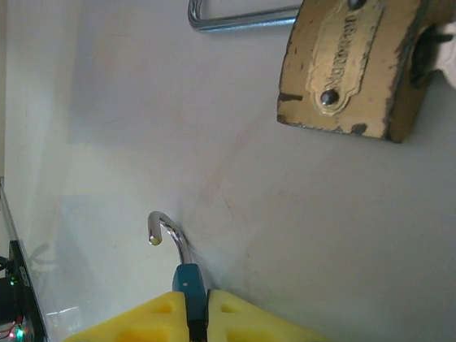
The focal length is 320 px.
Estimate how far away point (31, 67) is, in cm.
36.0
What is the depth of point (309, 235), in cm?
8.1
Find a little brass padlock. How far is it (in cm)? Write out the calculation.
Pixel: (350, 81)
Edge pixels: (287, 48), (417, 70)
Apparent size = sqrt((417 - 287)**2 + (70 - 48)**2) = 132 px
True size ~ 2.6 cm
Distance from the camera = focal length * true size / apparent size = 320 * 2.6 / 132 = 6.3 cm
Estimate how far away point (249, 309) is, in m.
0.079
